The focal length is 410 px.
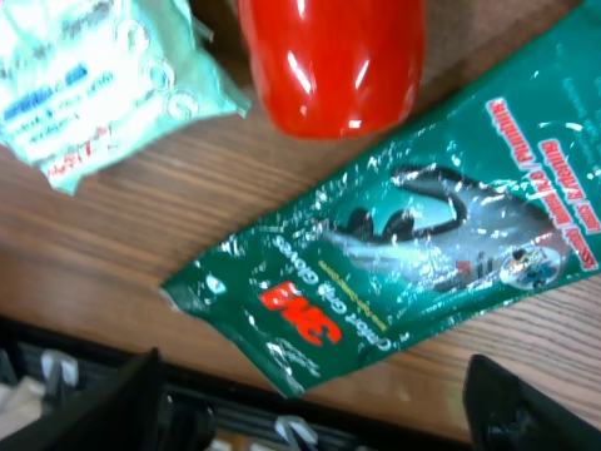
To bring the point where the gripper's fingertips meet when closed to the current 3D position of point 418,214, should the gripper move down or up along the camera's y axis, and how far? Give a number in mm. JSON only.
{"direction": "up", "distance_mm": 40}

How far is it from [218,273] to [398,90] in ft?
0.564

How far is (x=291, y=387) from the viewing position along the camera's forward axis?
0.318 meters

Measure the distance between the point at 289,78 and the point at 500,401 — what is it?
0.105 m

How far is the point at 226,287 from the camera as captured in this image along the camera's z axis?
10.42 inches

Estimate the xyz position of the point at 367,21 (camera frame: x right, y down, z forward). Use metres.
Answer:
(0.019, -0.056, 0.112)

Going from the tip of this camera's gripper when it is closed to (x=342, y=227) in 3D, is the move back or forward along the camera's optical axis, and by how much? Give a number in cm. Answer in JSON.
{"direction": "forward", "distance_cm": 12.1}

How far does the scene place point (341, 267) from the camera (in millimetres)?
231

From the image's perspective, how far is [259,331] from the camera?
0.283 metres

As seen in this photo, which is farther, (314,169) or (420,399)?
(420,399)

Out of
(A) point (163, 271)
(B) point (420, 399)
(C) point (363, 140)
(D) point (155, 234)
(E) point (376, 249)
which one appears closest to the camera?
(C) point (363, 140)

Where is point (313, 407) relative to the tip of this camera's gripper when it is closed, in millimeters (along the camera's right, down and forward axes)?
(9, 127, 263)

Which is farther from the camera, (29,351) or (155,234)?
(29,351)

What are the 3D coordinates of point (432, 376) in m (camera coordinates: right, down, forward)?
(0.102, 0.117, 0.310)

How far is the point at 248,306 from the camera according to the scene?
27.1cm

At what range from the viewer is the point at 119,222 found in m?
0.259

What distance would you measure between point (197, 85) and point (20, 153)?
0.088m

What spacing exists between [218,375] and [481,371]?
1.013 ft

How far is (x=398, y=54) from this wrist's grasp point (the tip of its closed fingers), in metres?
0.093

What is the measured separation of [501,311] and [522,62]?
0.536 ft

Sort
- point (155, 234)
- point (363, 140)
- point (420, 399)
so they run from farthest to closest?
point (420, 399) → point (155, 234) → point (363, 140)

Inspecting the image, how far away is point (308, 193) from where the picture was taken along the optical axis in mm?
213

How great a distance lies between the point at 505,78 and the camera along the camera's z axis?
6.21 inches

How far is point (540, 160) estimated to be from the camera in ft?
0.559

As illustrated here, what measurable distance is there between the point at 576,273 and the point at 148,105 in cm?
22.7

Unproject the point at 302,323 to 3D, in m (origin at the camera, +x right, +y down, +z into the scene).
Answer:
(0.001, 0.065, 0.268)

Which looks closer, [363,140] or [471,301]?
[363,140]
